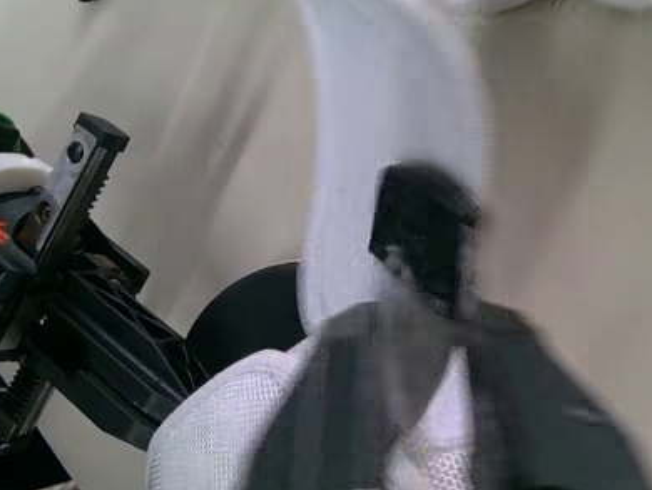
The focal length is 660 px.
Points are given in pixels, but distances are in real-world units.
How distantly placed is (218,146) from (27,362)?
0.100 m

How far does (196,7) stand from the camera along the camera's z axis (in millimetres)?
286

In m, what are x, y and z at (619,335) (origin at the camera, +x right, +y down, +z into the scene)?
(0.063, 0.019, 0.134)

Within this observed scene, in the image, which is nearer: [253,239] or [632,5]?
[632,5]

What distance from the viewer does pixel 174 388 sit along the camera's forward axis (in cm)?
18.7

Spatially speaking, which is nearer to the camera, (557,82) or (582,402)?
(582,402)

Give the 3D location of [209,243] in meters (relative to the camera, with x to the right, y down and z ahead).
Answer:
(-0.042, 0.000, 0.242)

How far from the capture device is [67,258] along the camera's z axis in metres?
0.209

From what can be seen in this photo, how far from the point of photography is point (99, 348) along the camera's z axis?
0.637ft

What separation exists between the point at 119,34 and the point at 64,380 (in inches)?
7.64

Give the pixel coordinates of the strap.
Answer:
(385, 101)

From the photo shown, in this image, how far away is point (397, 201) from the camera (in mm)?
95

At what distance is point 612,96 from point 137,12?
244 millimetres

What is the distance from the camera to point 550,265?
14.9 cm

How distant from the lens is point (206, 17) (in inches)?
10.97

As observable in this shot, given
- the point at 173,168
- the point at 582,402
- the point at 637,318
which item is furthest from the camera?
the point at 173,168

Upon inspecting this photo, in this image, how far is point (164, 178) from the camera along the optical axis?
273 millimetres

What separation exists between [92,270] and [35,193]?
32 mm
